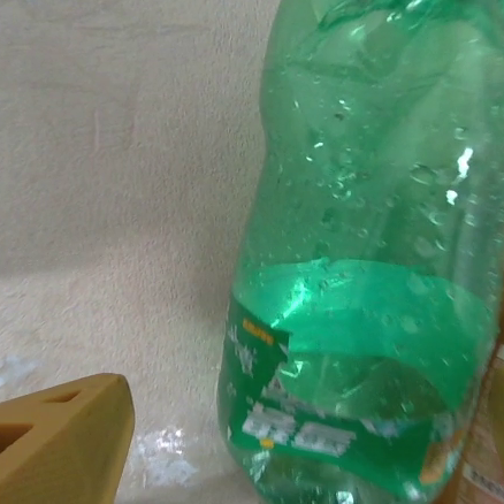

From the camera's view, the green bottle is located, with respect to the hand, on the right.
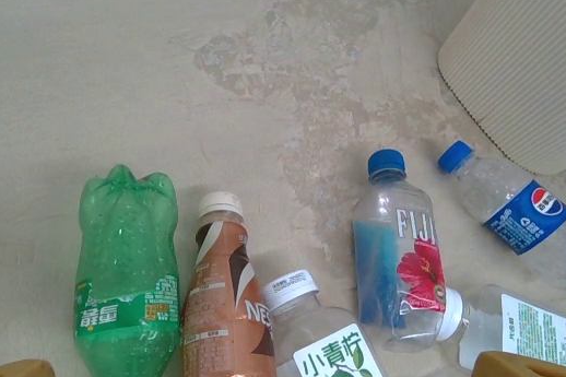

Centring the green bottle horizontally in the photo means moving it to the right.
